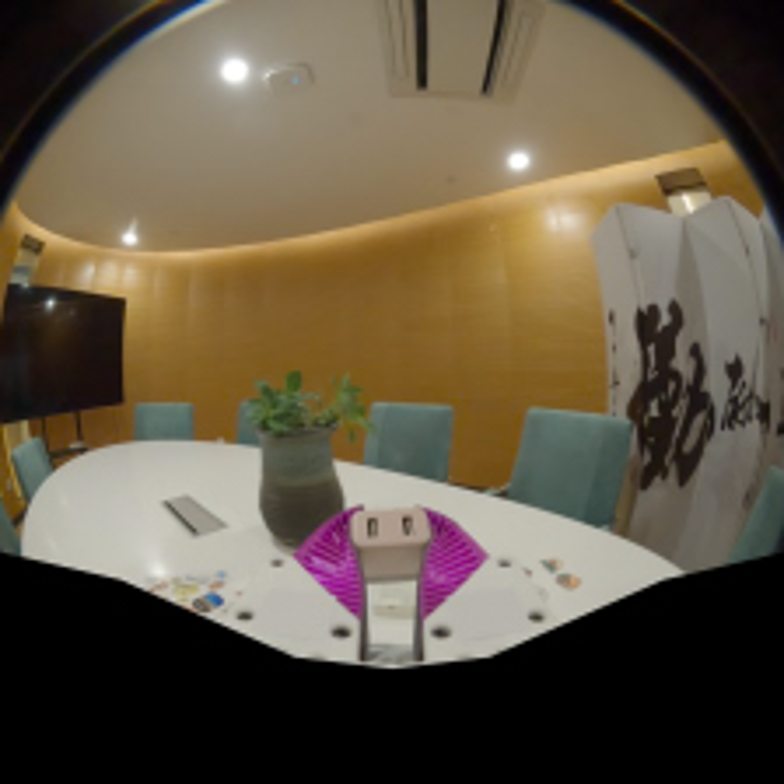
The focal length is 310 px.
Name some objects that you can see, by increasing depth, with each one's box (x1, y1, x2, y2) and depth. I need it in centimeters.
- small colorful sticker: [172, 581, 200, 598]; 37.0 cm
- potted green plant: [248, 371, 368, 546]; 57.9 cm
- gray rectangular panel: [164, 497, 228, 536]; 67.5 cm
- teal chair: [508, 406, 634, 528]; 100.4 cm
- teal chair: [133, 402, 192, 441]; 154.0 cm
- teal chair: [364, 402, 455, 483]; 154.4 cm
- teal chair: [238, 399, 259, 444]; 177.3 cm

